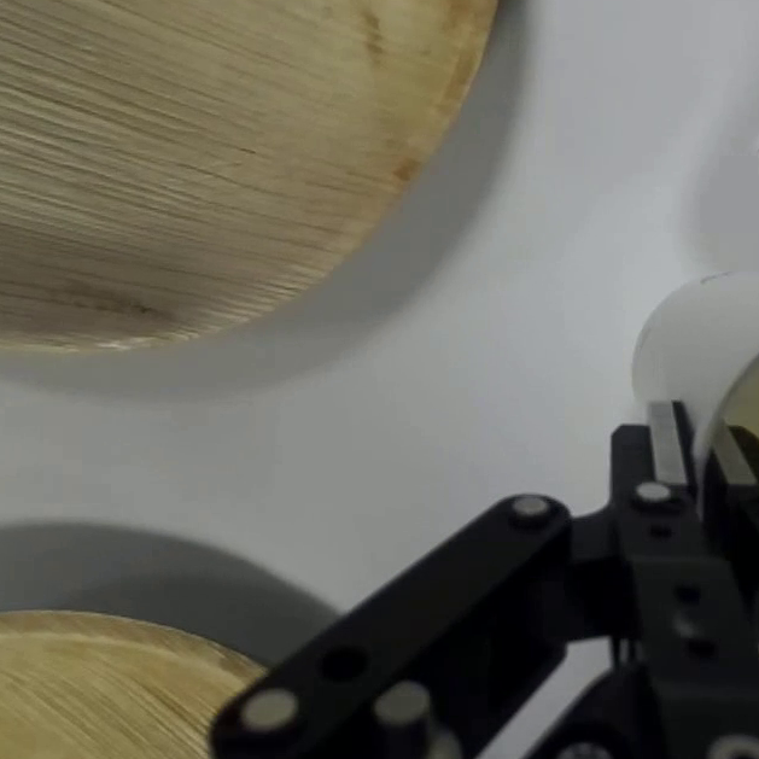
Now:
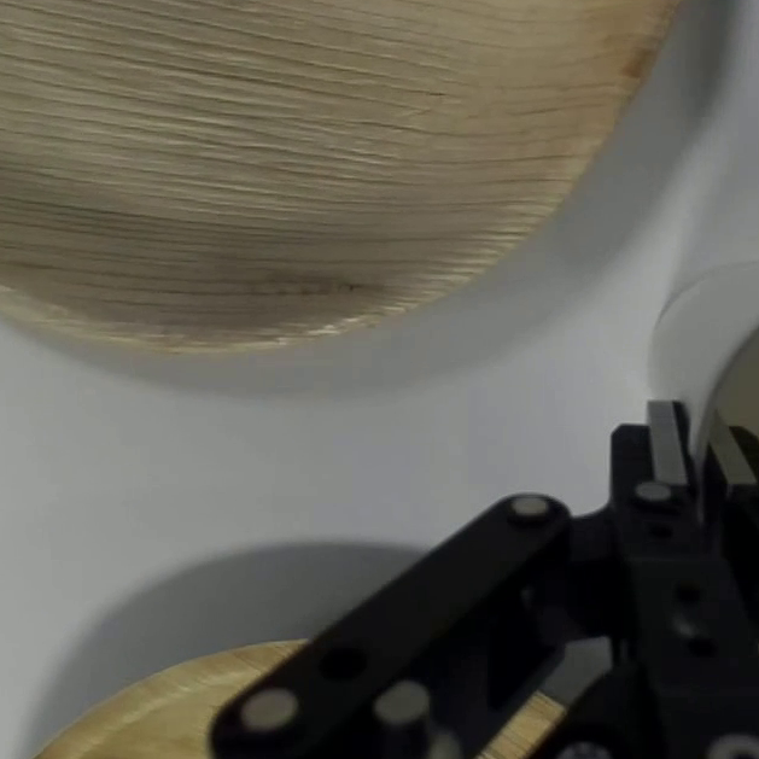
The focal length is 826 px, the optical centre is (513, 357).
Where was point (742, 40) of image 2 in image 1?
[516, 152]
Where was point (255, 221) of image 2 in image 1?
[66, 233]
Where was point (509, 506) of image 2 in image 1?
on the gripper
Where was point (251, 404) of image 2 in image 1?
[44, 394]
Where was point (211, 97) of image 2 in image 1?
[38, 116]
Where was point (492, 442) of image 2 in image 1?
[265, 455]
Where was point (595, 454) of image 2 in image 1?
[355, 477]
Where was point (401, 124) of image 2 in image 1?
[212, 171]
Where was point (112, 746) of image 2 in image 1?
out of view
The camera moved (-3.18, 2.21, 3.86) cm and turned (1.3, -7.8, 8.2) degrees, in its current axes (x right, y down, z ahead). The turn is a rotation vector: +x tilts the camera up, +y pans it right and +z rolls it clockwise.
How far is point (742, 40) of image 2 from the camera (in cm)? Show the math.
Match in image 1: (516, 152)
Lens distortion: small
Without the rotation = (516, 152) rotated by (-1.3, 7.8, -8.2) degrees = (600, 164)
Shift in x = 600 - 742 = -142 px
Pixels from centre = 600 - 513 = 87 px
Depth = (focal length × move right - pixels from centre × move ahead) / shift = (826 × (-3.18) - 87 × 3.86) / (-142) = (-2626.68 - 335.82) / (-142) = -2962.5 / (-142) = 20.9 cm
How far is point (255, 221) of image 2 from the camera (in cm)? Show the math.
Match in image 1: (66, 233)
Lens distortion: small
Without the rotation = (66, 233) rotated by (-1.3, 7.8, -8.2) degrees = (192, 312)
Shift in y = 312 - 221 = 91 px
Pixels from centre = 312 - 357 = -45 px
Depth = (focal length × move down - pixels from centre × move ahead) / shift = (826 × 2.21 - (-45) × 3.86) / 91 = (1825.46 - (-173.7)) / 91 = 1999.16 / 91 = 22.0 cm
